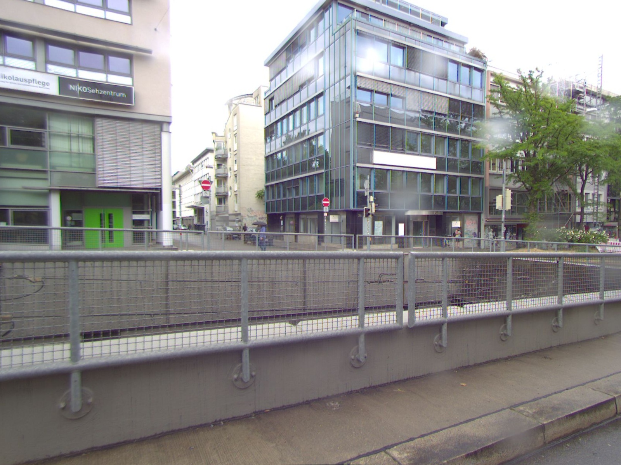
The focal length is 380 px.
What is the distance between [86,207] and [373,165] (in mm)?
18347

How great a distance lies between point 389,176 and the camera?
30731mm

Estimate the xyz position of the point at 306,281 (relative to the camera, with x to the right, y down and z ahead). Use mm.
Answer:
(-115, 1491, 11933)

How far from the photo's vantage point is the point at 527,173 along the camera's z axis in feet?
93.1

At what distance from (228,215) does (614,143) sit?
47.8 metres

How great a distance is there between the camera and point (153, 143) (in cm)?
2110

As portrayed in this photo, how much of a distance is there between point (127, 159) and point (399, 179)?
1902cm

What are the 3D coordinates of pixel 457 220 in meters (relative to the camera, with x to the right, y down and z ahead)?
(12.86, -0.99, 32.85)

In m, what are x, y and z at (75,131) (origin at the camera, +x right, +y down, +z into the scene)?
(-11.65, -4.82, 19.75)

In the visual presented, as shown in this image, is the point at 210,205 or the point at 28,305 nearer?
the point at 28,305

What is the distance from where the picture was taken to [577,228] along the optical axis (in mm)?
32645

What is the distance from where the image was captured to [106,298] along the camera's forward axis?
374 inches

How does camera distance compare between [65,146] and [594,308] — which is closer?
[594,308]

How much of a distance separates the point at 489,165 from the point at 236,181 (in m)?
33.0

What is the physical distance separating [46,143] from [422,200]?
24666mm

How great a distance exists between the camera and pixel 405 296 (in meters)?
13.8

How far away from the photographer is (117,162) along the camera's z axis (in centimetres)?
2044

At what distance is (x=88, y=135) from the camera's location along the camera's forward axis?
2016 cm

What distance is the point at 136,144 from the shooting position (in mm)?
20776

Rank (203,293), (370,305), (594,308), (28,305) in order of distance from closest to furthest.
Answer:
(594,308) < (28,305) < (203,293) < (370,305)

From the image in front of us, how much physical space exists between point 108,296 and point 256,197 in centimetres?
4559

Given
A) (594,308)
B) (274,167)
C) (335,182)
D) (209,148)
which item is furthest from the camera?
(209,148)
